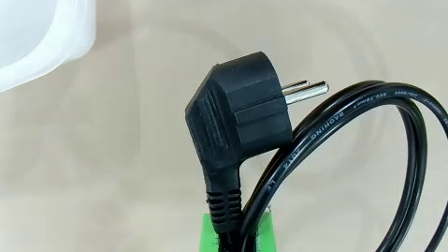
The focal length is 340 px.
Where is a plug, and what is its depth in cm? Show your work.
Location: (238, 121)
Edges: (188, 105), (262, 152)
Span in pixels = √((262 − 188)² + (152 − 105)²) = 88 px
Real span ≈ 3.2 cm
Depth = focal length × real span ÷ span in pixels = 340 × 3.2 ÷ 88 = 12.4 cm
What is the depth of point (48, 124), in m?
0.266
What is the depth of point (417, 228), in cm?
33.1
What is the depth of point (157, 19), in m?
0.256
